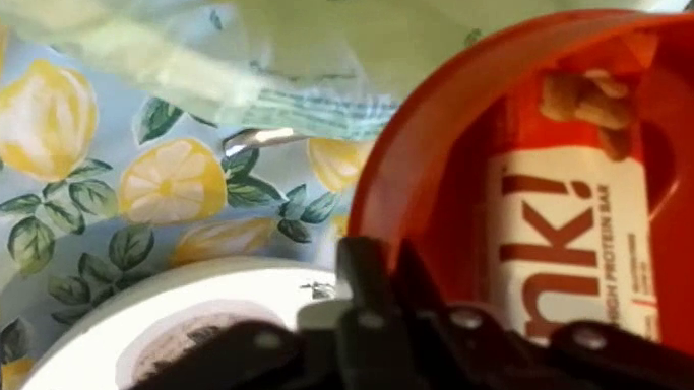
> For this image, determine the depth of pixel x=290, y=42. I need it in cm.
24.9 centimetres
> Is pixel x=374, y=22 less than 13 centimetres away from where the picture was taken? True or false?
False
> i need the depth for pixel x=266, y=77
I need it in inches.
9.0 inches
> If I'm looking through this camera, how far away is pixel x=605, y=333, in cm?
12.6 centimetres
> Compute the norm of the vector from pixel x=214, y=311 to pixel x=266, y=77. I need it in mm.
391 millimetres
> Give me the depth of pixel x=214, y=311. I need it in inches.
23.1 inches
